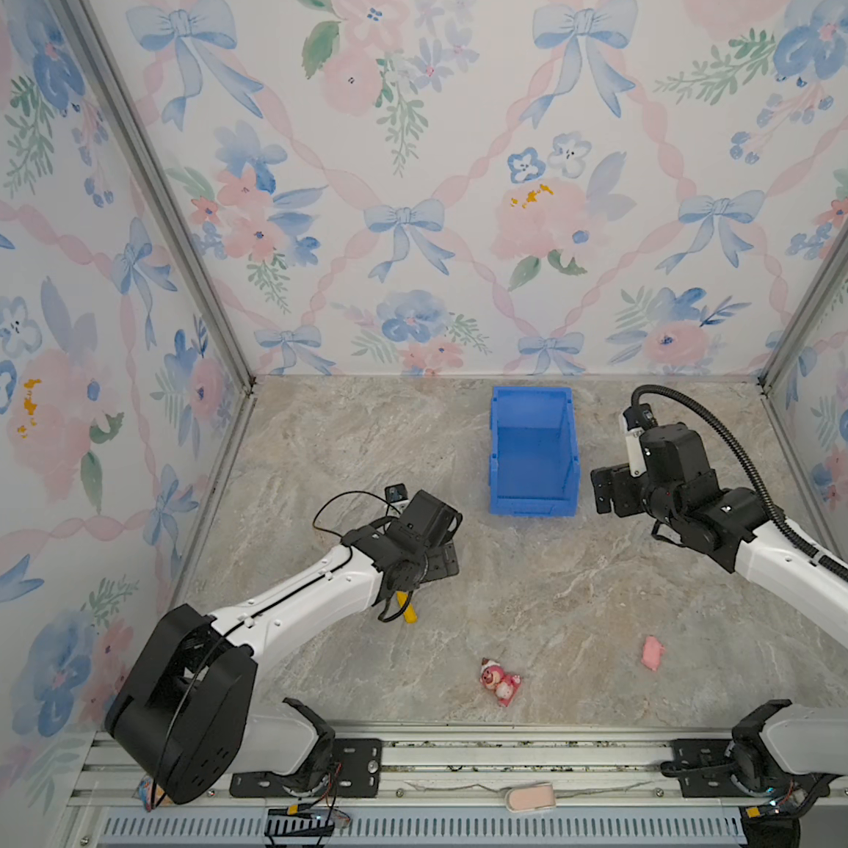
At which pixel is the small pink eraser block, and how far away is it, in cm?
(653, 651), 83.7 cm
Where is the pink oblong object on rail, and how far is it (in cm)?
(531, 798), 71.3 cm
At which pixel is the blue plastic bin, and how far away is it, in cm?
(523, 421), 111.2 cm
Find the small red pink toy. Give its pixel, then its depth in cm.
(505, 685), 79.5 cm
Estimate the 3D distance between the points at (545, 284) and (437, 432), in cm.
36.6
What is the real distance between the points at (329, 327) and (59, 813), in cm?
87.7
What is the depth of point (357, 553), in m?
0.601
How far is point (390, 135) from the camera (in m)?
0.867
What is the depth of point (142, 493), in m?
0.916
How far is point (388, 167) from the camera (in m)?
0.905
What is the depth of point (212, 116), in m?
0.839
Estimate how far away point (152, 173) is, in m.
0.874
